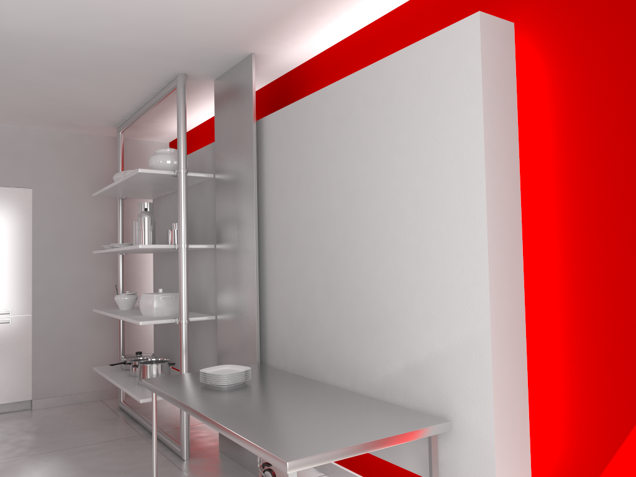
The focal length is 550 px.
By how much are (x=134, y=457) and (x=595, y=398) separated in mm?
2982

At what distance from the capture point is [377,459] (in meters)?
2.97

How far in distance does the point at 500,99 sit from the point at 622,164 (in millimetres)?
485

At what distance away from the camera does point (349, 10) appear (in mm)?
2877

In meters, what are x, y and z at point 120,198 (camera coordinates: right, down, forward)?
(-1.80, -0.37, 5.03)

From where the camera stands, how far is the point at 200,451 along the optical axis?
3.80 meters

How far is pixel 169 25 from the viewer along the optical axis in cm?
302

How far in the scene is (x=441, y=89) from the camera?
2184mm

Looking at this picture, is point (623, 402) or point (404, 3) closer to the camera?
point (623, 402)

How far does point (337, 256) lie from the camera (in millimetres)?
2768

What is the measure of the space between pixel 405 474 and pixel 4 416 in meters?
3.81

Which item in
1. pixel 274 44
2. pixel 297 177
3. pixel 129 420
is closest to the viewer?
pixel 297 177

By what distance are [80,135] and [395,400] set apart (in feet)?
14.3

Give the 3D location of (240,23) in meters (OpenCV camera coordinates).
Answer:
(-0.43, -1.17, 3.01)

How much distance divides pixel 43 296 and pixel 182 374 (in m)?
2.76

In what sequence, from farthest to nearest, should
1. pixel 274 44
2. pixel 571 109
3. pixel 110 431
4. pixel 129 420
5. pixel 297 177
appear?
pixel 129 420 → pixel 110 431 → pixel 274 44 → pixel 297 177 → pixel 571 109

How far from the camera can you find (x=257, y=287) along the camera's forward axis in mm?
3364

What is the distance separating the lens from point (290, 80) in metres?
3.76

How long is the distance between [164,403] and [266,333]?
2311mm

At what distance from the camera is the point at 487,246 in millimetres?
1994

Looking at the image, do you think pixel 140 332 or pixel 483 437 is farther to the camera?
pixel 140 332

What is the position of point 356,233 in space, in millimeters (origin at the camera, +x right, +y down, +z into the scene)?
(186, -25, 2638)

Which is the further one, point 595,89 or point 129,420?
point 129,420
